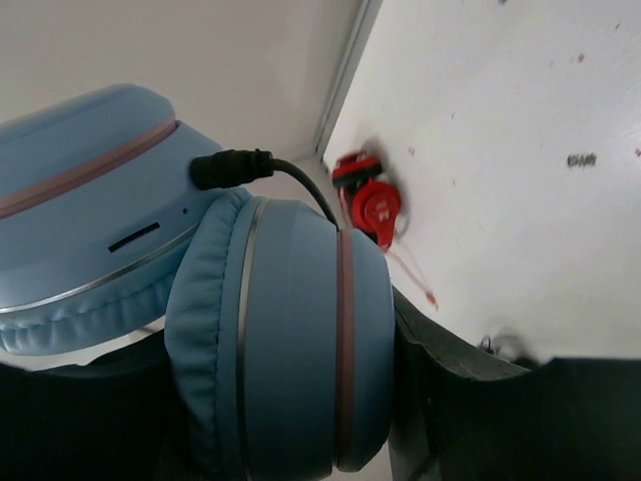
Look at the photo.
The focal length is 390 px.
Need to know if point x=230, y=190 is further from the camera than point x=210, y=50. no
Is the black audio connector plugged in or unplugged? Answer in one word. Plugged
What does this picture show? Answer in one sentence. Light blue headphones with pink stripes are seen close up, with a red and black object on a white surface behind them.
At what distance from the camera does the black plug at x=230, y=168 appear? The camera is 11.3 cm from the black plug at x=230, y=168.
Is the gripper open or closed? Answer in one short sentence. The gripper is closed around a blue ear cup.
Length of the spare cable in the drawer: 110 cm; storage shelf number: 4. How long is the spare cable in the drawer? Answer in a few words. 110 cm
